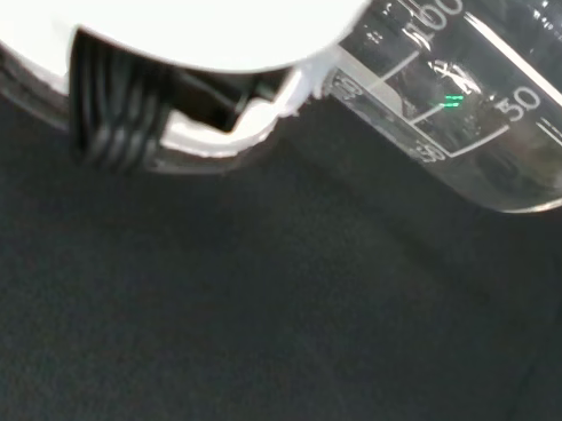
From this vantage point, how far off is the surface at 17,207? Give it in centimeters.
About 23.0 centimeters.
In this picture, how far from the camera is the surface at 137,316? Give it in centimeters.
About 25.0 centimeters.
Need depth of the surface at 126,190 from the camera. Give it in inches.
About 9.6 inches.
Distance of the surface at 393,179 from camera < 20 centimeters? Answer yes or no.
No.
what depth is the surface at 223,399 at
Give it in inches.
About 10.5 inches.
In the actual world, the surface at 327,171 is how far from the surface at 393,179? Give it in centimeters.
About 3.0 centimeters.
